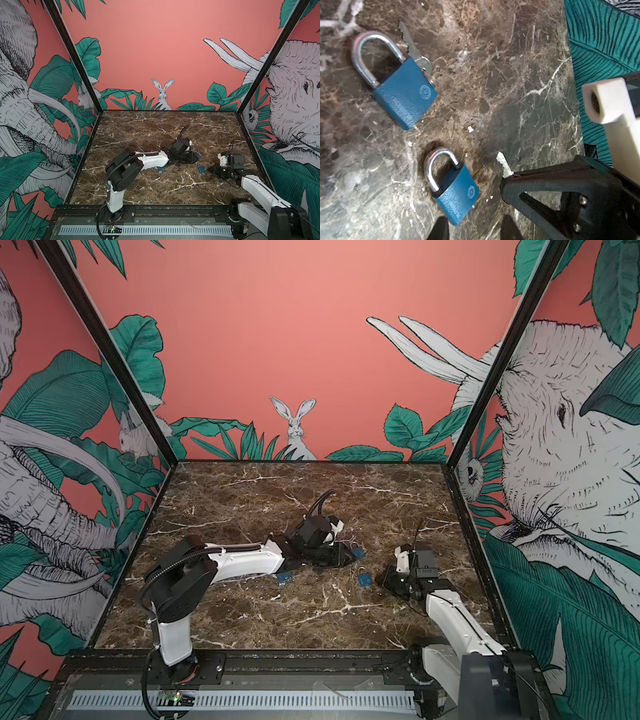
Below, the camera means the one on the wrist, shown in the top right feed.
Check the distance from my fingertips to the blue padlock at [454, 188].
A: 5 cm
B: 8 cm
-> B
